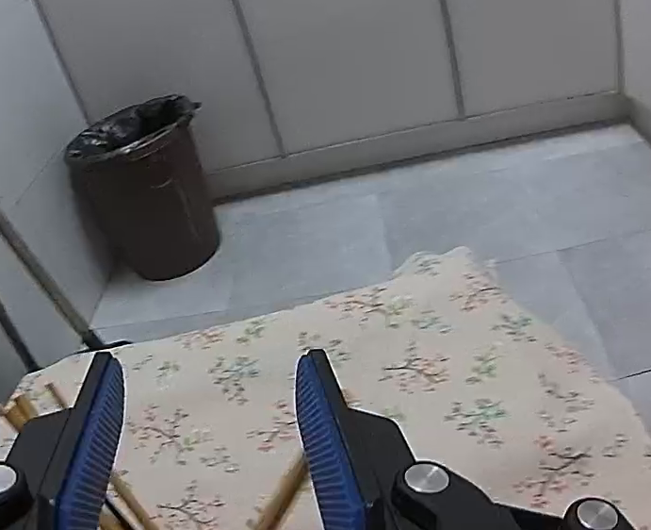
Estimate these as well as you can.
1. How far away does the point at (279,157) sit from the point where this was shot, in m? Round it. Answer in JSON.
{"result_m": 1.26}
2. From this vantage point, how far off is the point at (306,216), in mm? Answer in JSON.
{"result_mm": 1224}
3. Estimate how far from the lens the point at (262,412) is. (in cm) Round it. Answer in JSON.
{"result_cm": 48}
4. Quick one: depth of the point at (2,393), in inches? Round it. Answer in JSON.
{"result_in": 30}
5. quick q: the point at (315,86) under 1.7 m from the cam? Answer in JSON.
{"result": true}
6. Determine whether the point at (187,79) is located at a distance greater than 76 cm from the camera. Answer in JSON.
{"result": true}
